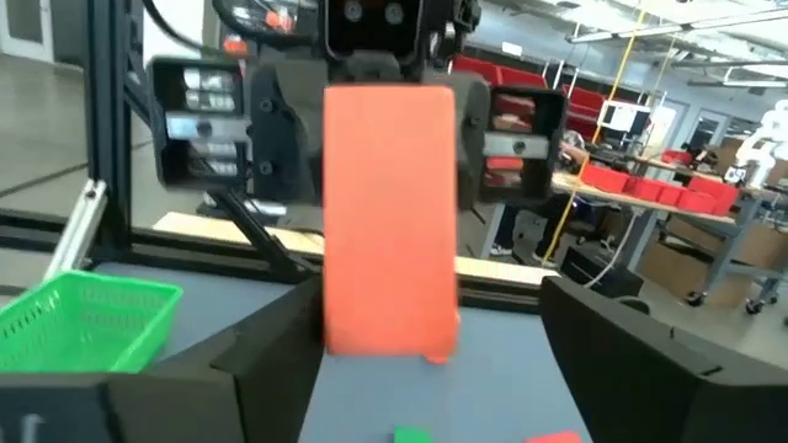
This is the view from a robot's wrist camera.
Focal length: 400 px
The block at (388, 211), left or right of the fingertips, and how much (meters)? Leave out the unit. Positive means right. -0.012
